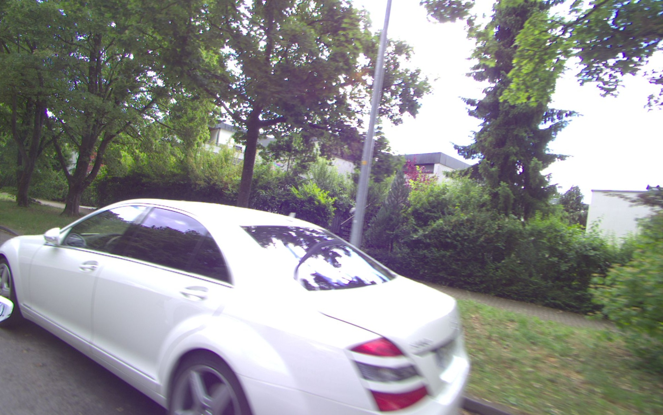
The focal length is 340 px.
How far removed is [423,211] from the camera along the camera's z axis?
1106 cm

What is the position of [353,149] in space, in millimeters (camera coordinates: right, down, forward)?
(468, -1482, 7770)

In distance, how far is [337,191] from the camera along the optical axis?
51.0 ft

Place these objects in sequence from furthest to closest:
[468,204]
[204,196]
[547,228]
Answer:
[204,196] > [468,204] > [547,228]

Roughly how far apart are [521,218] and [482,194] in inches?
75.1

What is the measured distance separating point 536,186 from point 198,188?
13.2 m

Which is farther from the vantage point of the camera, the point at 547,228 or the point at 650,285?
the point at 547,228

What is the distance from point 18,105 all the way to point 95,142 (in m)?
7.47

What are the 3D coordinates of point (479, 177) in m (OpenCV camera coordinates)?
(5.36, -1.36, 12.46)

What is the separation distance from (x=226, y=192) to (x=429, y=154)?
10.4 metres

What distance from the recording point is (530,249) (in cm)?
927

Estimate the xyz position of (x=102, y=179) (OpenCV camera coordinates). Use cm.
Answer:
(-1332, -206, 1967)

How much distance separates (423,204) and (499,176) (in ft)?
8.78

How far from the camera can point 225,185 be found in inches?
582

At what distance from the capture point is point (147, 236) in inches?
104

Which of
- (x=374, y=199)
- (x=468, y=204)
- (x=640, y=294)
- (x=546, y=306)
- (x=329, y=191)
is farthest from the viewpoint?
(x=374, y=199)

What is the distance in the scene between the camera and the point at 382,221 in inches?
440

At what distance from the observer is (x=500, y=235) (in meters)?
9.99

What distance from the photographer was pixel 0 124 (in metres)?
17.0

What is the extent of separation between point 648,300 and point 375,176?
4.80m

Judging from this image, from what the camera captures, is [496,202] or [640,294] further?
[496,202]

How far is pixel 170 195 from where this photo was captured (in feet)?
55.8

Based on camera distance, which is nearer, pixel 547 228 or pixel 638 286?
pixel 638 286
